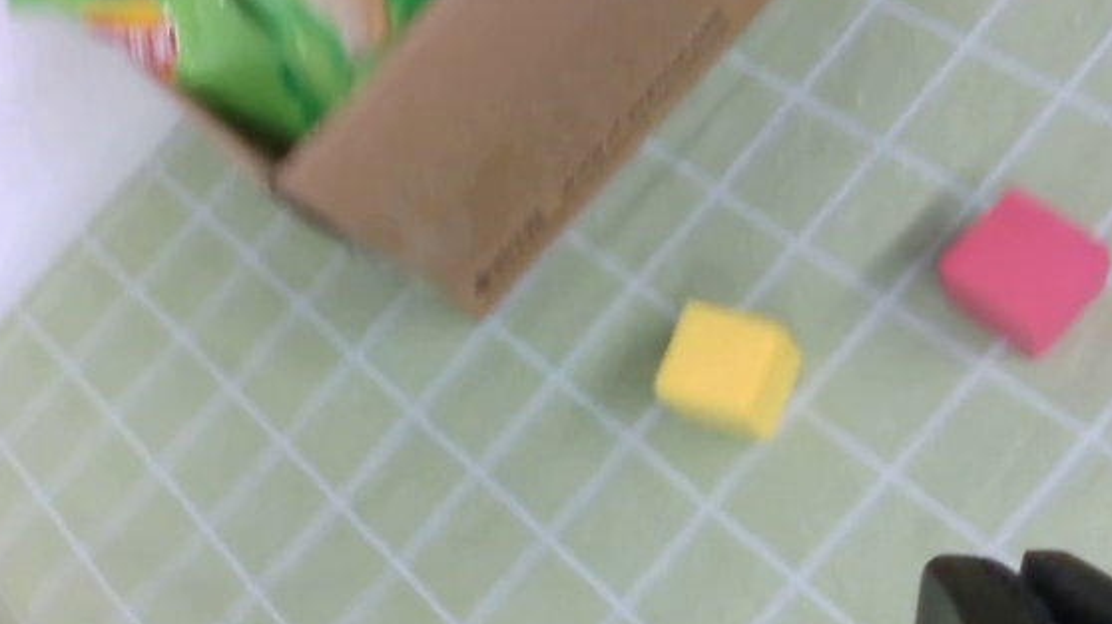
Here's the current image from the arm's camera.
I'd like the distance from the camera to the yellow cube. Answer in a sentence.
Answer: The depth is 41.5 centimeters.
How wide is the yellow cube from the gripper's point of view? Answer in a sentence.
Answer: It's about 4.9 centimeters across.
